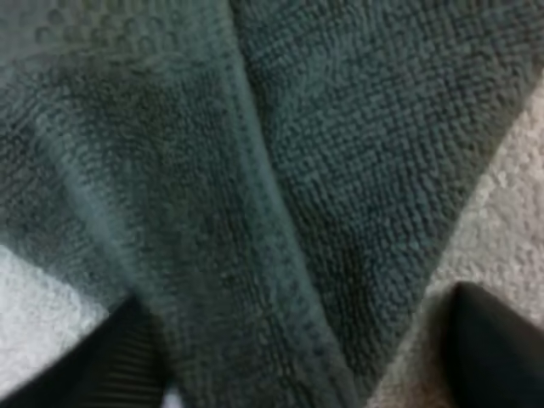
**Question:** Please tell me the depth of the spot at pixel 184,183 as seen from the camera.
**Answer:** The depth is 12.2 centimetres.

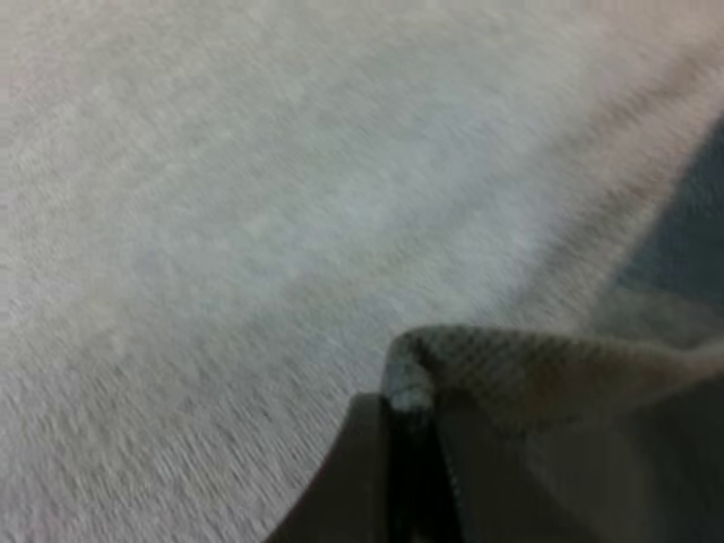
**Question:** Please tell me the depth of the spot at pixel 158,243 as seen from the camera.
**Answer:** The depth is 25.0 centimetres.

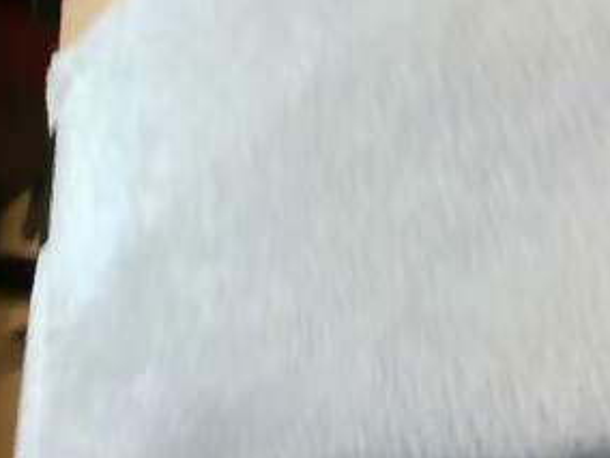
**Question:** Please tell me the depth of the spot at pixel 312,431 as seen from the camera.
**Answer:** The depth is 38.8 centimetres.

